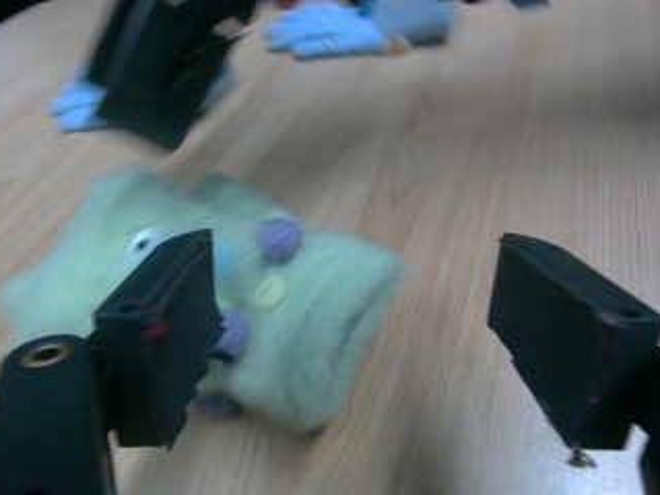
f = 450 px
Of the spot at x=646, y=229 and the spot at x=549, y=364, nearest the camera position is the spot at x=549, y=364.
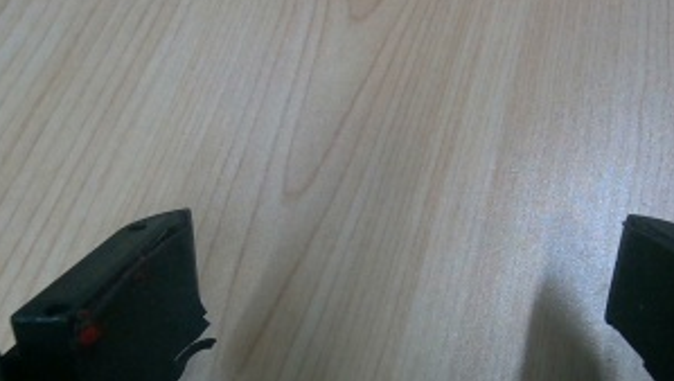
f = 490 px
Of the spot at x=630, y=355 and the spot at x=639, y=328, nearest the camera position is the spot at x=639, y=328.
